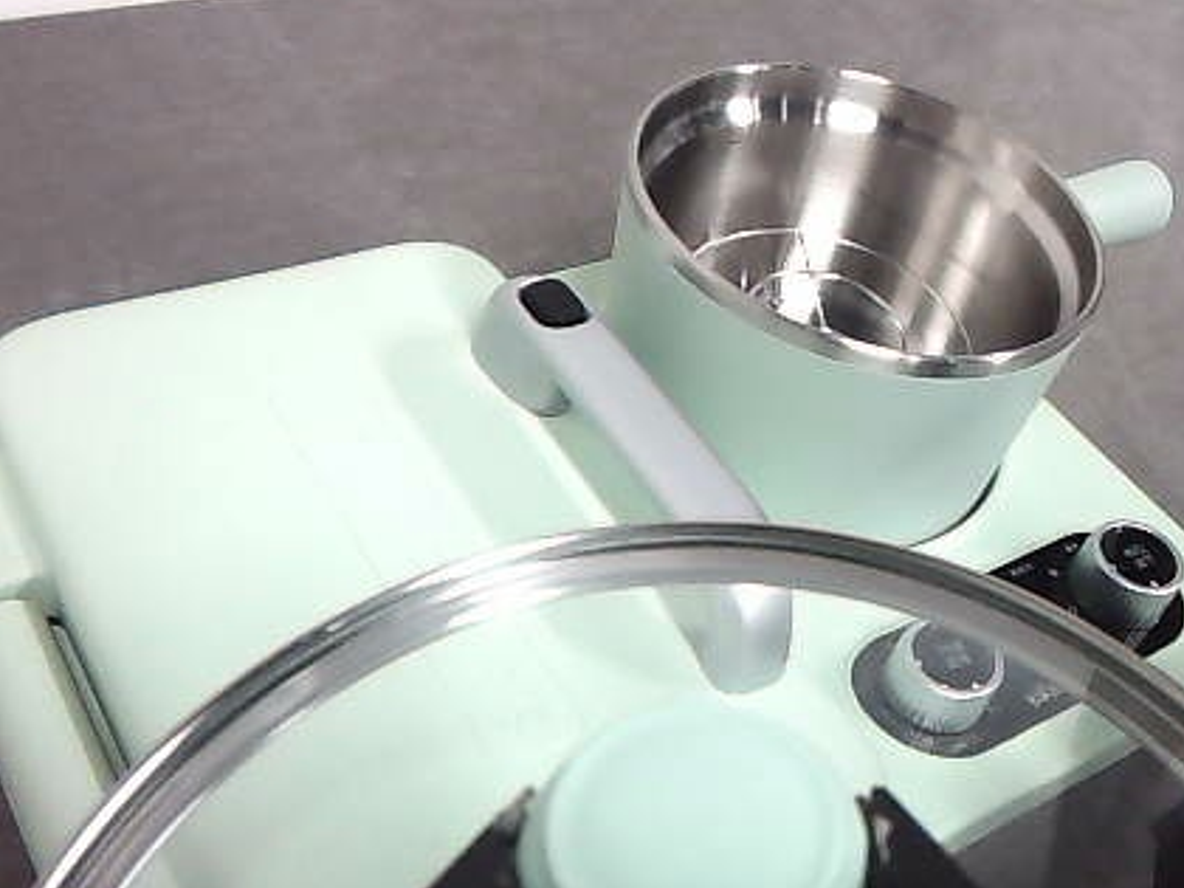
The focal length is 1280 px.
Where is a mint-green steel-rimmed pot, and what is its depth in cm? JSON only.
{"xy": [858, 277], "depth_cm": 47.5}
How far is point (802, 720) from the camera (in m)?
0.336
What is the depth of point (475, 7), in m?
0.716
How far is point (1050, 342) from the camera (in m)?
0.380
